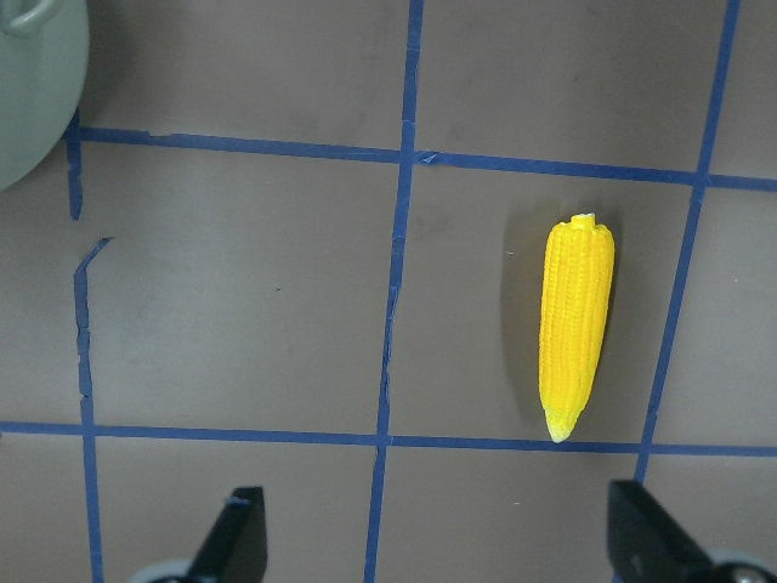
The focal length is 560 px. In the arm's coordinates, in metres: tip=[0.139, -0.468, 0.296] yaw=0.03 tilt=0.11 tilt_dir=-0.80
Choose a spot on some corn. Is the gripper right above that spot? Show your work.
Corn: at (580, 245)
Spot straight below the gripper: (381, 296)
Error right in the image ≈ 0.145 m
Error up in the image ≈ 0.042 m
Image right, in the arm's axes = (cos(yaw), sin(yaw)) = (cos(0.03), sin(0.03)) = (1.000, 0.030)
Image up, in the arm's axes = (-sin(yaw), cos(yaw)) = (-0.030, 1.000)
Move = error right × image right + error up × image up = 0.145 × (1.000, 0.030) + 0.042 × (-0.030, 1.000) = (0.144, 0.046) m
Goal = tip + move = (0.139, -0.468) + (0.144, 0.046) = (0.283, -0.422) m
Distance to move = √(0.144² + 0.046²) = 0.151 m
Lined up (within 0.02 m)? 0.151 ≥ 0.02, so no
